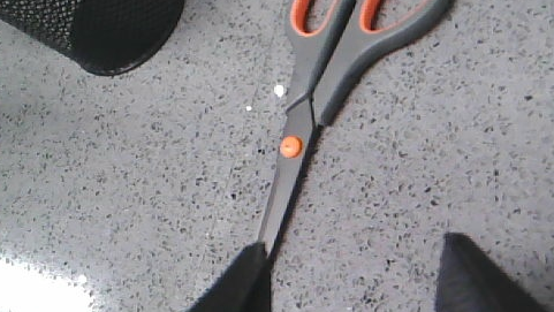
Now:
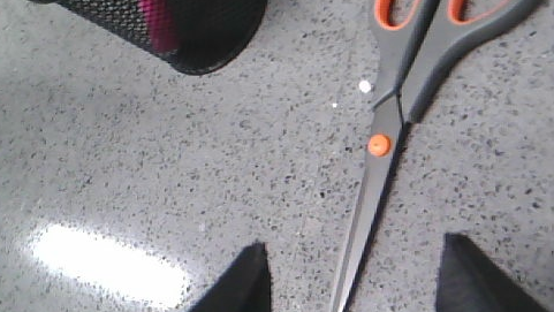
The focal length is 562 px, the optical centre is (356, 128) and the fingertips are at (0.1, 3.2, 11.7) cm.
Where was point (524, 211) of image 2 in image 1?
[423, 208]
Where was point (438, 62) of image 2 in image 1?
[349, 69]
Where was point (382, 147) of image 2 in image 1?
[294, 149]
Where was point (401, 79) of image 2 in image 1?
[314, 84]
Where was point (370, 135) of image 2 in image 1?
[282, 137]
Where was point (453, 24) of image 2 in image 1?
[364, 33]
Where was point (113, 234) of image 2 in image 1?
[10, 240]
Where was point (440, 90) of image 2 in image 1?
[351, 95]
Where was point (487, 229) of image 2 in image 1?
[390, 226]
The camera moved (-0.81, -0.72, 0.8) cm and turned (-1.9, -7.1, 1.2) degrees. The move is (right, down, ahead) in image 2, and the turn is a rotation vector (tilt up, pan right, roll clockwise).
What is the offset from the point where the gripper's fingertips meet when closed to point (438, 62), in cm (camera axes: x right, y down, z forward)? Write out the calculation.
In image 1: (349, 69)
Lens distortion: small
With the camera's turn undone = (349, 69) rotated by (1.9, 7.1, -1.2) degrees = (418, 49)
Parallax in x = 418 − 438 = -20 px
Pixels from centre = 418 − 356 = 62 px
Depth = (focal length × move right − pixels from centre × move ahead) ÷ parallax = (562 × (-0.81) − 62 × 0.8) ÷ (-20) = (-455.22 − 49.6) ÷ (-20) = -504.82 ÷ (-20) = 25.2 cm
Right of the camera = (x − centre x) × depth ÷ focal length = (438 − 356) × 25.2 ÷ 562 = 3.7 cm
Down from the camera = (y − centre y) × depth ÷ focal length = (62 − 128) × 25.2 ÷ 562 = -3.0 cm
Offset = (right, down, depth) − fingertips = (3.7, -3.0, 25.2) − (0.1, 3.2, 11.7) = (3.6, -6.2, 13.5) cm
Between the fingers? no
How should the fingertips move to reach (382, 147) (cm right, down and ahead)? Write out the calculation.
In image 1: (294, 149)
Lens distortion: small
With the camera's turn undone = (294, 149) rotated by (1.9, 7.1, -1.2) degrees = (364, 131)
Parallax in x = 364 − 382 = -18 px
Pixels from centre = 364 − 356 = 8 px
Depth = (focal length × move right − pixels from centre × move ahead) ÷ parallax = (562 × (-0.81) − 8 × 0.8) ÷ (-18) = (-455.22 − 6.4) ÷ (-18) = -461.62 ÷ (-18) = 25.6 cm
Right of the camera = (x − centre x) × depth ÷ focal length = (382 − 356) × 25.6 ÷ 562 = 1.2 cm
Down from the camera = (y − centre y) × depth ÷ focal length = (147 − 128) × 25.6 ÷ 562 = 0.9 cm
Offset = (right, down, depth) − fingertips = (1.2, 0.9, 25.6) − (0.1, 3.2, 11.7) = (1.1, -2.3, 13.9) cm
Between the fingers? no
